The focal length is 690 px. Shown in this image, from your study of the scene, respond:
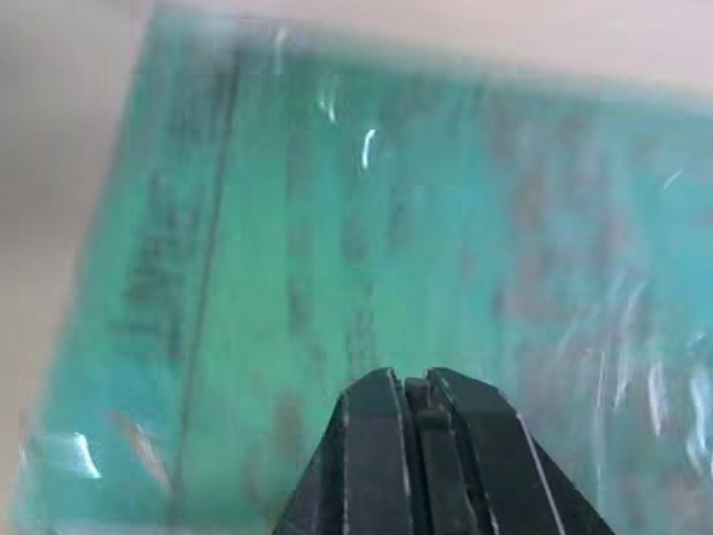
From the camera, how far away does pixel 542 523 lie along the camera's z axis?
63 millimetres

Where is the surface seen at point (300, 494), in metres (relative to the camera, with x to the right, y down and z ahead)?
(-0.006, 0.023, 0.068)

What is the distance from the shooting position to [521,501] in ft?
0.211

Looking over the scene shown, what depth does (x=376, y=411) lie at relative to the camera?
0.075m

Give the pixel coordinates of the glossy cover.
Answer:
(492, 238)

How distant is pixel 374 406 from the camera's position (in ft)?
0.251

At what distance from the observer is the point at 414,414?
78 mm

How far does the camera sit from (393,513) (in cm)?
6.2

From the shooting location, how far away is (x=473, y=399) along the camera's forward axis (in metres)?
0.080

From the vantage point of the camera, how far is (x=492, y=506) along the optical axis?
0.063 metres
